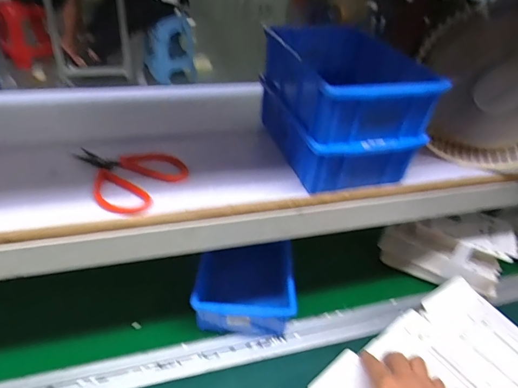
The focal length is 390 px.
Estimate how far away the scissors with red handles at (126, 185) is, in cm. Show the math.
Edge pixels: (73, 156), (184, 163)
Real span ≈ 12.0 cm
Apparent span = √((184 − 73)² + (163 − 156)²) = 111 px
Distance = focal length × real span / apparent span = 390 × 12.0 / 111 = 42.2 cm
